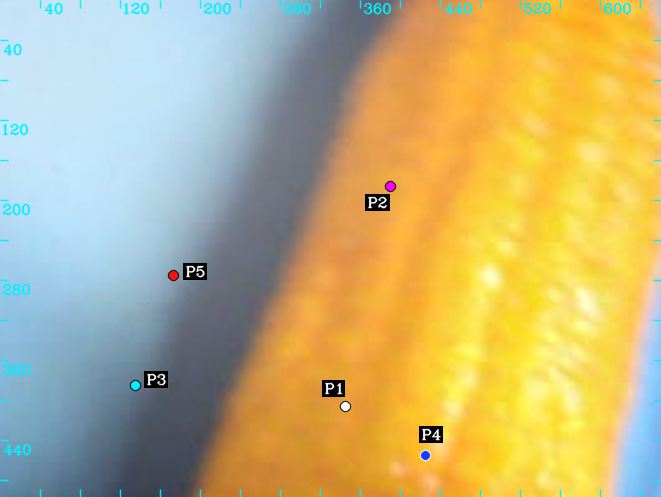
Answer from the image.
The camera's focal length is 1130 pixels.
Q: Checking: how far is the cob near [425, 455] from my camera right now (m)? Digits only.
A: 0.117
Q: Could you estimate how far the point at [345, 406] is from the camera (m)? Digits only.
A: 0.122
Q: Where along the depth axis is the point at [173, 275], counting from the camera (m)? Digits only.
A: 0.168
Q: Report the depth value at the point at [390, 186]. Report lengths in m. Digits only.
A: 0.139
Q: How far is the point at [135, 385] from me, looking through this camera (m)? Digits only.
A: 0.163
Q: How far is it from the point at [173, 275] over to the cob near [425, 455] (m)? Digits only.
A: 0.064
